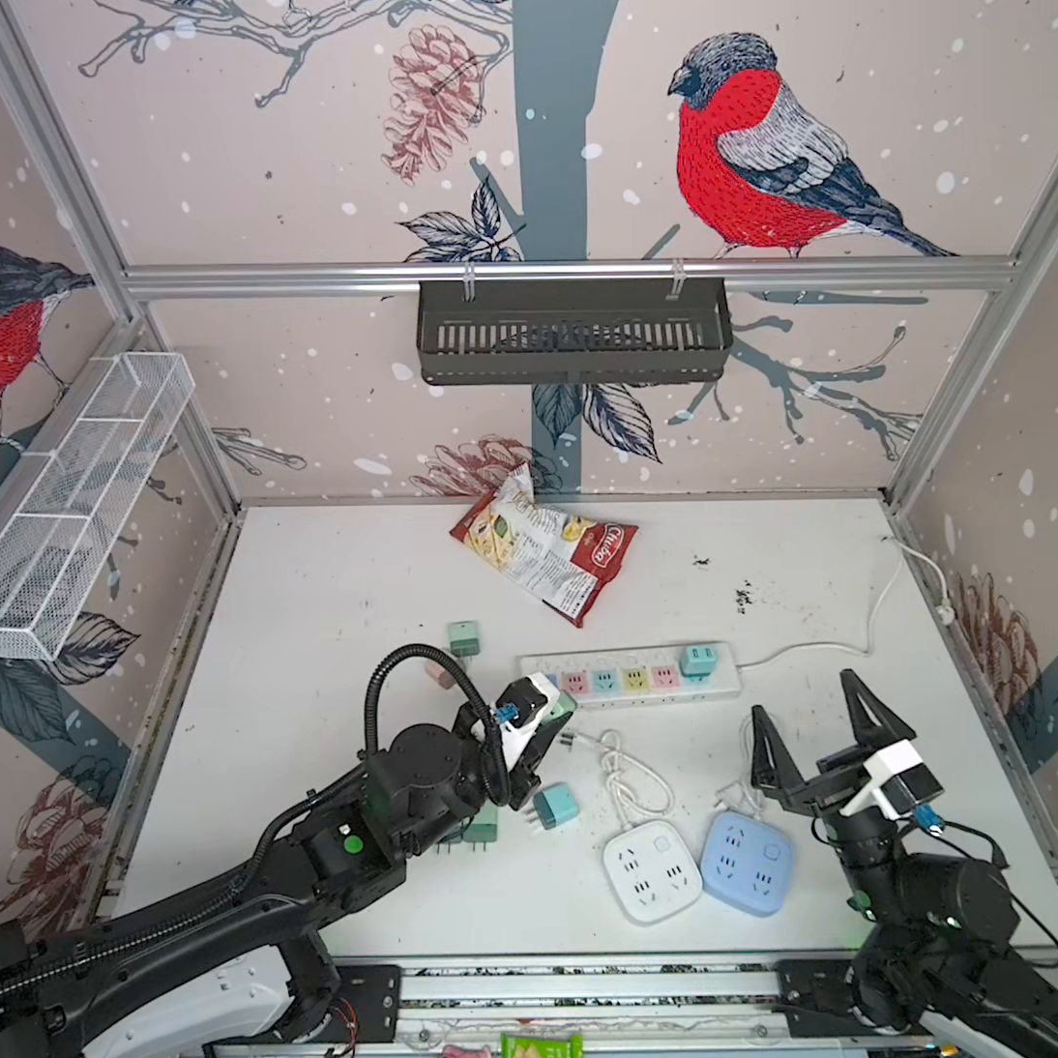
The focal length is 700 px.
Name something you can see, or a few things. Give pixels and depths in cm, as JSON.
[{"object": "white square power socket", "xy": [653, 871], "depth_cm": 81.1}, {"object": "black hanging wire basket", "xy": [674, 331], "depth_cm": 95.3}, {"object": "power strip white cable", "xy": [946, 612], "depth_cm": 111.3}, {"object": "red white chips bag", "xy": [569, 565], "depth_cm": 108.2}, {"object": "white wire mesh shelf", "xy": [72, 491], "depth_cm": 81.5}]
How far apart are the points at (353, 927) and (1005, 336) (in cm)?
116.7
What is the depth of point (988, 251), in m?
0.935
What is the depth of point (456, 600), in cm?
110.3
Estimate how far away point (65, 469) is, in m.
0.799
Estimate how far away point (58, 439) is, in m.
0.801
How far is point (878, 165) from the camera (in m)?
0.863
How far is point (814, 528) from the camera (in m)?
1.187
